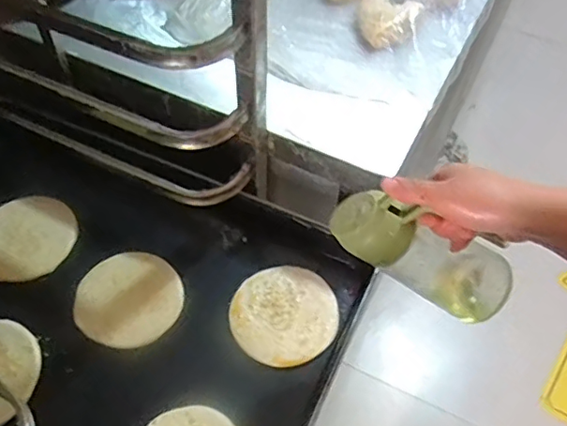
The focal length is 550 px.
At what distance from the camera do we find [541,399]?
134.2cm

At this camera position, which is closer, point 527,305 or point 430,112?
point 430,112

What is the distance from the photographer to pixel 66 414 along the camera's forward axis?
1.927 ft

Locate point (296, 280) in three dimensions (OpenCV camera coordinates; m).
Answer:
(0.016, 0.081, 0.664)

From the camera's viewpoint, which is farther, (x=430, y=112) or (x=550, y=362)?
(x=550, y=362)

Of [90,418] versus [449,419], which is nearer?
[90,418]

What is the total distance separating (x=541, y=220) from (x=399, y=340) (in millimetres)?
1051

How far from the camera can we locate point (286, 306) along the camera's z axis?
25.48 inches

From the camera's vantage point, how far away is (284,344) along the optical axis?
0.618m

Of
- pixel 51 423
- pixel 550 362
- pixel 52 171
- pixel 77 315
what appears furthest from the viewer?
pixel 550 362

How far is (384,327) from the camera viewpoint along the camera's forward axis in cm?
139.9

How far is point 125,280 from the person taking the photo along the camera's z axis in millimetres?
664

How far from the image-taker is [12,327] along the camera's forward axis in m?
0.622

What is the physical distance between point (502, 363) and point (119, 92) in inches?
44.36

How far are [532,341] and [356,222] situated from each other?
1135 millimetres

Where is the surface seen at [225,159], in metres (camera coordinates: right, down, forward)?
(-0.074, -0.069, 0.702)

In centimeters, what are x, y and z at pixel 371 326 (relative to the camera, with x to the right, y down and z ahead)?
(22.4, 28.7, 140.2)

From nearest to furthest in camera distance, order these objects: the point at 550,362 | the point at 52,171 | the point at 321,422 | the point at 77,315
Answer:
the point at 77,315 < the point at 52,171 < the point at 321,422 < the point at 550,362

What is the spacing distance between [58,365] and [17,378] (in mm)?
42

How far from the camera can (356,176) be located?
640 mm

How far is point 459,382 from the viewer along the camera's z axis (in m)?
1.372

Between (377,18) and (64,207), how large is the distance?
0.490m

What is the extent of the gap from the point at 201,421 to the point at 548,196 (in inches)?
15.55
